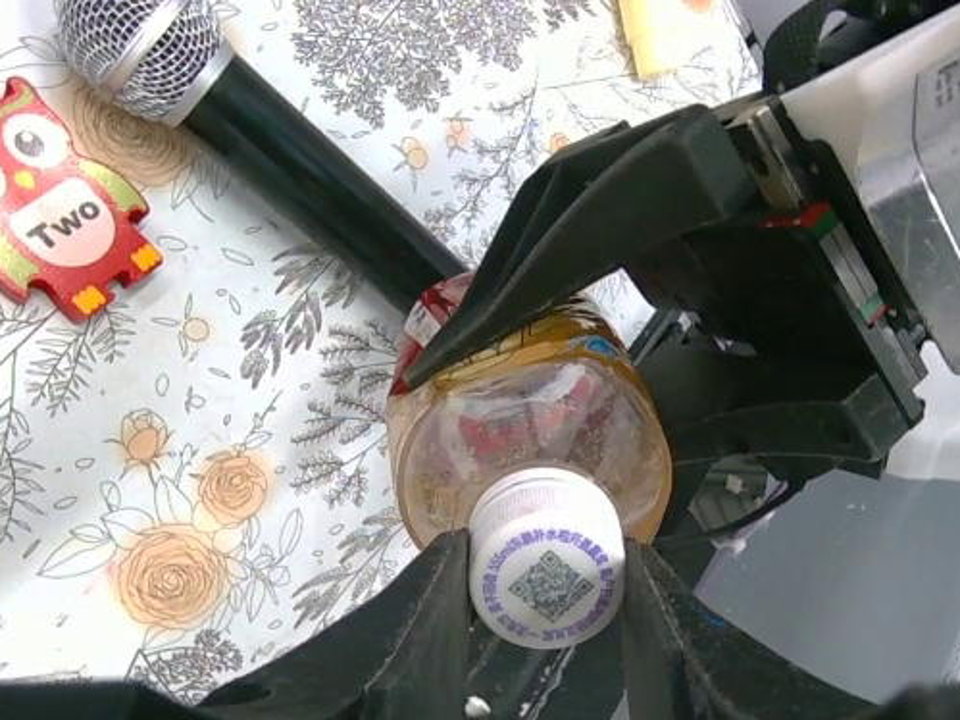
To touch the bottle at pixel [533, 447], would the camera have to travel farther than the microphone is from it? no
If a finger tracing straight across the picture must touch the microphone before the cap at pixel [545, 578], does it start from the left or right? left
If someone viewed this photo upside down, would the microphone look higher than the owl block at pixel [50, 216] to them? no
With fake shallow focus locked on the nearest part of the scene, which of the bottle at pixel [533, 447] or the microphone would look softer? the microphone
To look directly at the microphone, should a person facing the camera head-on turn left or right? right
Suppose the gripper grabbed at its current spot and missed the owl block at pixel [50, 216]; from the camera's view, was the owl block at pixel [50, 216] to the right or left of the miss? left
